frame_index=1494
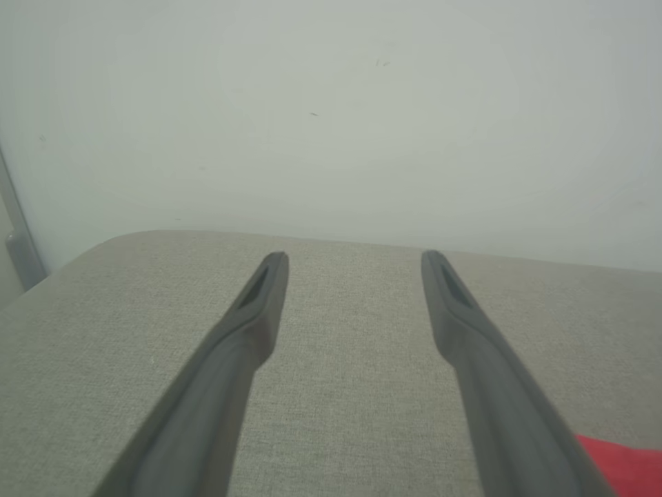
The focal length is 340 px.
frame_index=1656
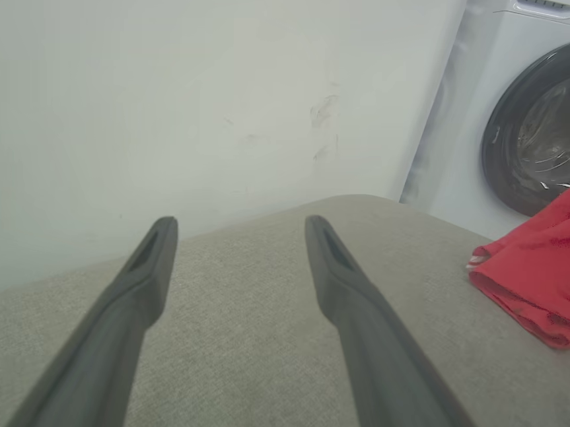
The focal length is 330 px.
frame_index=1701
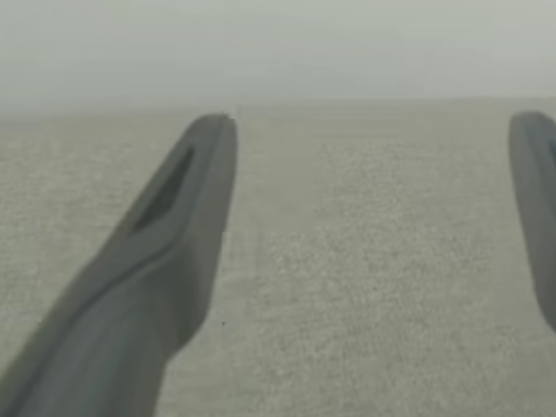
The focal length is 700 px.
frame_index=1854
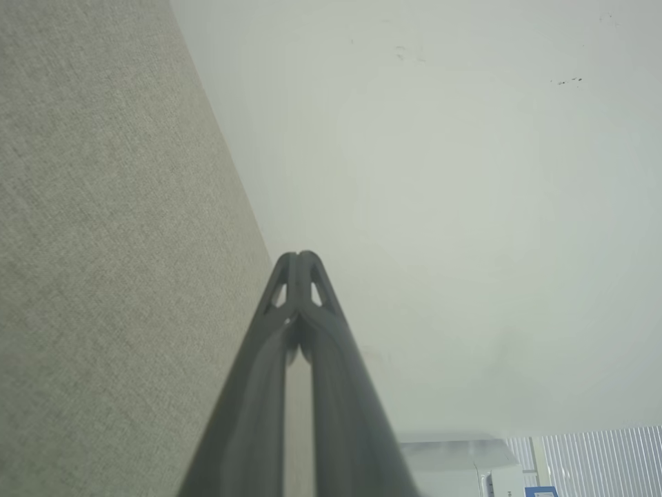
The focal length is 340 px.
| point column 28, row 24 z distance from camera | 15.3 cm |
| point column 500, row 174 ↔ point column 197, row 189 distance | 55.6 cm |
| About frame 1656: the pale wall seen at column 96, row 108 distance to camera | 36.5 cm |
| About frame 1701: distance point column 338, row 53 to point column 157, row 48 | 14.4 cm |
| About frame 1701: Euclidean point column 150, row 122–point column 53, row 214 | 10.1 cm |
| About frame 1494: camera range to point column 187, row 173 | 67.7 cm |
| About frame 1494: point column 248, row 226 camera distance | 71.8 cm |
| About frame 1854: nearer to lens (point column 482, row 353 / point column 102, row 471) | point column 102, row 471 |
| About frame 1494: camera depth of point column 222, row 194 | 69.2 cm |
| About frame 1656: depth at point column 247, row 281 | 29.5 cm |
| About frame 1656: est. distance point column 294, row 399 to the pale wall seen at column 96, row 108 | 37.3 cm |
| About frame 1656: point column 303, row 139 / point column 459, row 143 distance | 52.5 cm |
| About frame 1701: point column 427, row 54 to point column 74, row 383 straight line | 55.4 cm |
